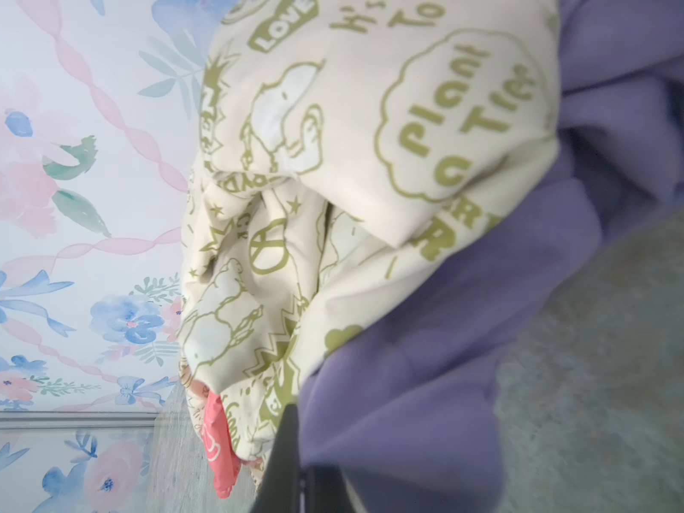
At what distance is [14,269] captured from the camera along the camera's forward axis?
0.398 meters

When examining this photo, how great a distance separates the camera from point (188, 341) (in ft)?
0.446

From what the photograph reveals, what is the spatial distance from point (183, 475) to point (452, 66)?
640 mm

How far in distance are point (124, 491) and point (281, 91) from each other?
0.987 metres

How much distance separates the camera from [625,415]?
0.125 metres

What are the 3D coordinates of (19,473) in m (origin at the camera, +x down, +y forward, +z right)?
(0.468, 0.553, -0.734)

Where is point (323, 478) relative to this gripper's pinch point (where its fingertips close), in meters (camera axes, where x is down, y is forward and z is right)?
(-0.005, -0.030, 0.010)

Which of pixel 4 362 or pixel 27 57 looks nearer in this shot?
pixel 27 57

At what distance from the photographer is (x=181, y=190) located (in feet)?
1.353

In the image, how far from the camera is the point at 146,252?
0.457 metres

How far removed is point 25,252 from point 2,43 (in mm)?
285

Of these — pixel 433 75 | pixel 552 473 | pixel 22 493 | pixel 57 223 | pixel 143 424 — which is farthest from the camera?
pixel 143 424

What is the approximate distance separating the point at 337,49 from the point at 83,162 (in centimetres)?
44.8

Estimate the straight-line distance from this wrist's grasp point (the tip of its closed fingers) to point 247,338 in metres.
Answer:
0.058

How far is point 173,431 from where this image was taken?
0.575 metres

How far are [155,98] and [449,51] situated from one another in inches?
15.64

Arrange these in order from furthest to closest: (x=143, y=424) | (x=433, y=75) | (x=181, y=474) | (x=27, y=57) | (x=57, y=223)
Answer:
(x=143, y=424), (x=181, y=474), (x=57, y=223), (x=27, y=57), (x=433, y=75)

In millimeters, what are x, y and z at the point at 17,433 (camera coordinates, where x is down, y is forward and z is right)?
(404, 588, -787)

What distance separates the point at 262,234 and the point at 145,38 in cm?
31.8

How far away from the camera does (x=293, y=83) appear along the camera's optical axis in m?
0.082

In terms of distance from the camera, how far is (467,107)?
66 millimetres

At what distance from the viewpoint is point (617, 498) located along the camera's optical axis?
0.121 meters

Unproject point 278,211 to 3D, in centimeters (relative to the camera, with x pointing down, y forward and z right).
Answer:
(-2.1, 14.0, -3.3)

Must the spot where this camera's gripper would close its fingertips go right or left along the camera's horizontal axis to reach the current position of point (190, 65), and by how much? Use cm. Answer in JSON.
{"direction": "left", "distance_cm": 17.0}

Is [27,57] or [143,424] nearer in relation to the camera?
[27,57]

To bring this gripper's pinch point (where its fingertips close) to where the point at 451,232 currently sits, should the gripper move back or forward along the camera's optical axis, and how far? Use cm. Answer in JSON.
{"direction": "back", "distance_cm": 2.1}

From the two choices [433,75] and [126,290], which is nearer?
[433,75]
